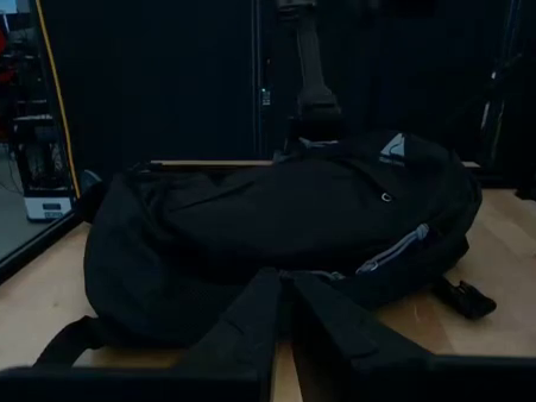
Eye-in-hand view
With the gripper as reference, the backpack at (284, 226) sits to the right.
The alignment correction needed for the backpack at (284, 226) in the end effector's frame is 2.9 centimetres right and 6.8 centimetres down.
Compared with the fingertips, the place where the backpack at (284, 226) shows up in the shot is higher.
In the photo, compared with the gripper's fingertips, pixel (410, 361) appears lower.
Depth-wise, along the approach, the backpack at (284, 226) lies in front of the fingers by 22.3 centimetres.
